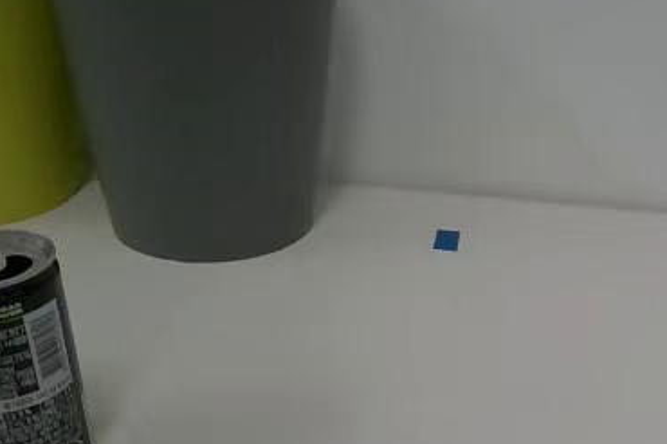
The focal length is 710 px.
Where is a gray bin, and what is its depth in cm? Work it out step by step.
Pixel: (199, 73)
Opposite edges: (72, 75), (322, 90)
Apparent size = sqrt((322 - 72)^2 + (90 - 75)^2) = 250 px
True size: about 16.5 cm
Distance from the camera = focal length * true size / apparent size = 710 * 16.5 / 250 = 46.9 cm
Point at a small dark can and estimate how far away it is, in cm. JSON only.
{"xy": [35, 417], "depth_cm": 29.0}
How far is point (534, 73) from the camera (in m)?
0.60
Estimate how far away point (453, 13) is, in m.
0.58
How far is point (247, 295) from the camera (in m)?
0.47
